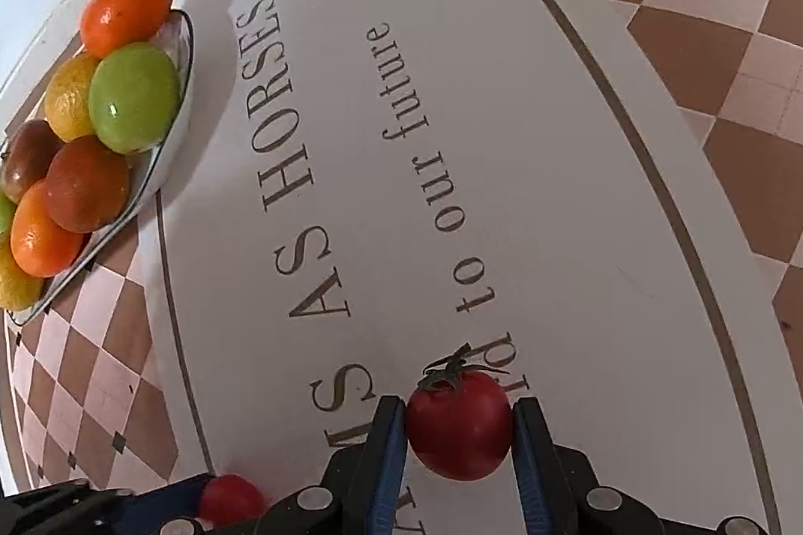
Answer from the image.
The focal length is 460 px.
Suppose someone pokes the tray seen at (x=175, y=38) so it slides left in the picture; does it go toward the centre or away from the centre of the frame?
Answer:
away from the centre
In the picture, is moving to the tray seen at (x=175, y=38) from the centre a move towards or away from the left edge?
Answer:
towards
